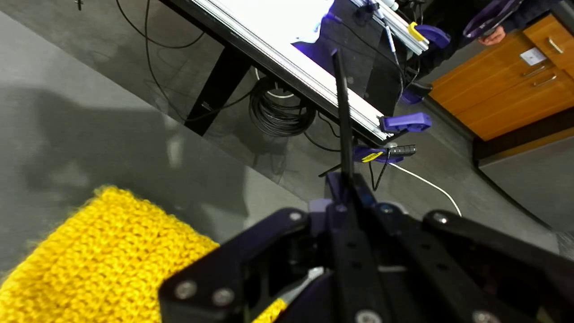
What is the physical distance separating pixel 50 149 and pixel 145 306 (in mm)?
241

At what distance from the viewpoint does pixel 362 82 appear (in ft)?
1.976

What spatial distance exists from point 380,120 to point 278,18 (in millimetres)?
231

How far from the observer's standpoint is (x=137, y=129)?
298 mm

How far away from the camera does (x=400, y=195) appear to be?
186.7 cm

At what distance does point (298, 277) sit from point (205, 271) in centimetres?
4.3

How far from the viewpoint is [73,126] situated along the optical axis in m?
0.274

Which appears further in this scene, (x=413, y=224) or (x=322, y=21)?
(x=322, y=21)

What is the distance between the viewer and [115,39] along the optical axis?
4.095 feet

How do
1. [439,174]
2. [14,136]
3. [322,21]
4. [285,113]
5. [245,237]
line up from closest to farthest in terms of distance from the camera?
[245,237] → [14,136] → [322,21] → [285,113] → [439,174]

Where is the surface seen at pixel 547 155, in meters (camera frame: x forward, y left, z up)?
(1.977, -1.556, 0.038)

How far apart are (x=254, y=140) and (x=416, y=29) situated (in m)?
0.881

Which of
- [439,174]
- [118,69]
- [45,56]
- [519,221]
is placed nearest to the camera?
[45,56]

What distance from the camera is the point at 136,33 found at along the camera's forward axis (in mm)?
1297

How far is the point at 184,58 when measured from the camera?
136.8 cm

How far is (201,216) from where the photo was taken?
29.8 centimetres

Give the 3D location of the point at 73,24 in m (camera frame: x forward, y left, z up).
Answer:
(1.189, 0.773, 0.499)

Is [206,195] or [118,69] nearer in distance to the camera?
[206,195]

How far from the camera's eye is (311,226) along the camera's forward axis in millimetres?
125

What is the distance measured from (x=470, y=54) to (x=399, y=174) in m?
0.770

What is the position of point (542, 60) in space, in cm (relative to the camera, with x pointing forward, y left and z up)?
(171.2, -132.4, 52.9)

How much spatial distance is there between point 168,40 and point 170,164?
1.237m

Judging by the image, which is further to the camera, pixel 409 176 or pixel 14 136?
pixel 409 176
